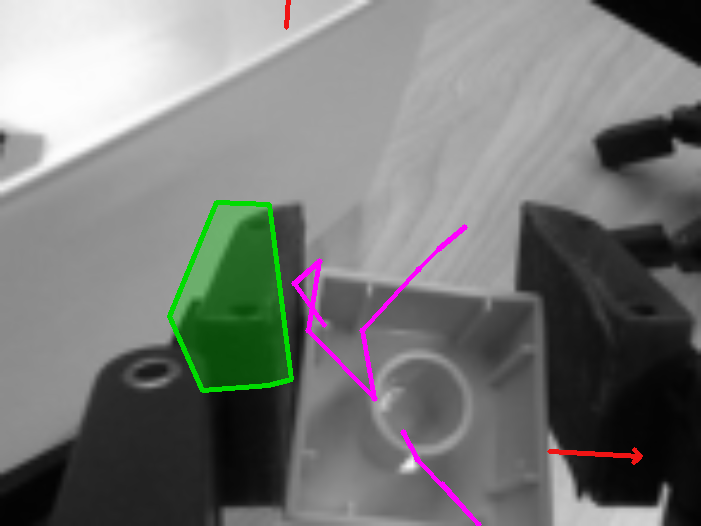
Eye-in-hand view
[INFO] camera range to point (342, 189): 30 cm
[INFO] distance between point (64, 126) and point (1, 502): 30 cm
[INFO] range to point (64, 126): 33 cm
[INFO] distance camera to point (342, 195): 30 cm
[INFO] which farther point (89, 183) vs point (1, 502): Point (89, 183)
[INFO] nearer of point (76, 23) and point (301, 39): Point (301, 39)
